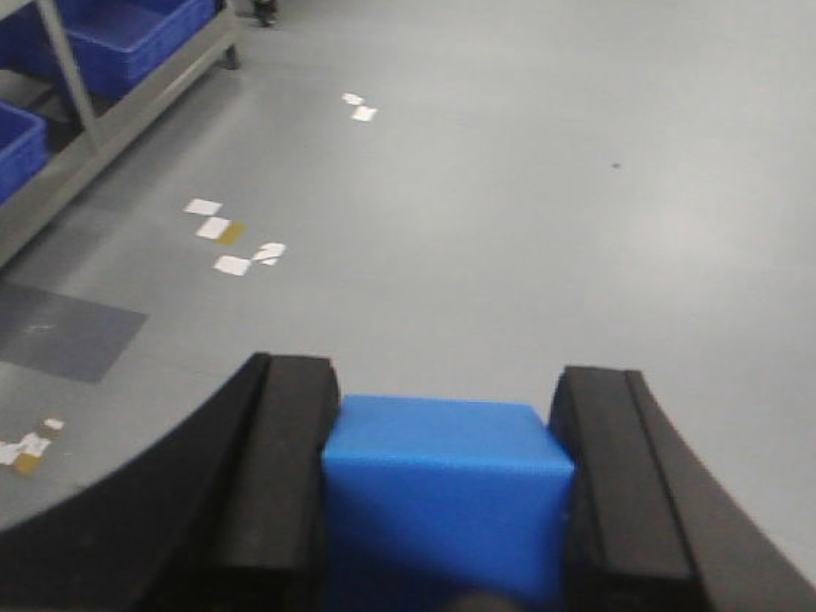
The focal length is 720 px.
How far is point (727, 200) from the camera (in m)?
1.679
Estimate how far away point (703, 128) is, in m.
1.899
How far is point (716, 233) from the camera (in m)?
1.587
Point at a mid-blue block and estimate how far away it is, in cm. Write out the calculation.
Pixel: (445, 501)
Edge pixels: (445, 608), (450, 401)
Apparent size = √((450 - 445)² + (608 - 401)²) = 207 px
Physical size ≈ 3.2 cm
Depth = focal length · physical size / apparent size = 720 · 3.2 / 207 = 11.1 cm
